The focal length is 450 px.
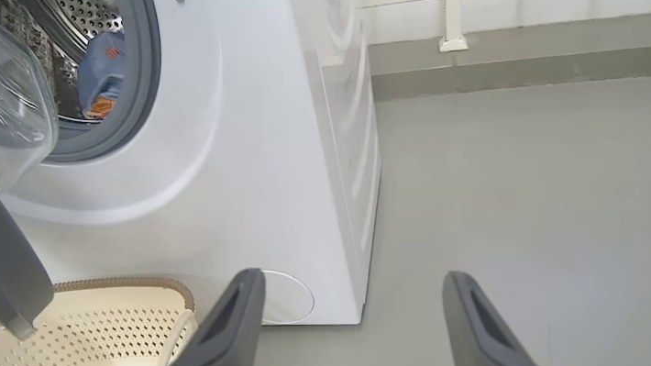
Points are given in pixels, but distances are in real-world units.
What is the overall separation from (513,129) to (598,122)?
0.523ft

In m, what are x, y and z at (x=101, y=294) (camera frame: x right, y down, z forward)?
(-0.282, 0.141, 0.568)

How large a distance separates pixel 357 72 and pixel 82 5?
416 mm

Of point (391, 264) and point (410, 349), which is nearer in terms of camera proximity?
point (410, 349)

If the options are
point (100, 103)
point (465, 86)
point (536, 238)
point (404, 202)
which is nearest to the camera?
point (100, 103)

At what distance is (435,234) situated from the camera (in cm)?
69.5

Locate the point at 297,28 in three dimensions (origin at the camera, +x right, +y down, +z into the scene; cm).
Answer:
(-2.2, -12.1, 36.3)

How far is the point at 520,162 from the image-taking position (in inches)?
31.99

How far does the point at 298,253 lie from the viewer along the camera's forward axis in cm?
49.4

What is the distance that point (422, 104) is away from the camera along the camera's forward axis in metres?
1.096

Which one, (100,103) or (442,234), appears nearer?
(100,103)

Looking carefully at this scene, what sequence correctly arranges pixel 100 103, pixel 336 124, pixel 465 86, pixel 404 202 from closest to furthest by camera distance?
pixel 336 124 → pixel 100 103 → pixel 404 202 → pixel 465 86

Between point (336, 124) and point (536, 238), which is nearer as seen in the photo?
point (336, 124)

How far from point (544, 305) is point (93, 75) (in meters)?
0.620

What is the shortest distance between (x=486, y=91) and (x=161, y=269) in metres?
0.848

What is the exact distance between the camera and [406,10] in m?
1.065

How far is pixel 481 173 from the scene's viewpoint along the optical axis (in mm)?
806

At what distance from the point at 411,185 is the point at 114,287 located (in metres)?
0.506

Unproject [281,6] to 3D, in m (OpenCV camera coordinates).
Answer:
(-0.033, -0.134, 0.351)

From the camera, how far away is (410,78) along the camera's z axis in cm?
105.1

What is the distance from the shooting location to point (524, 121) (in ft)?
3.051

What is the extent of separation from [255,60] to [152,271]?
31.7 cm

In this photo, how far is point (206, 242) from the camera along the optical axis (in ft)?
1.674
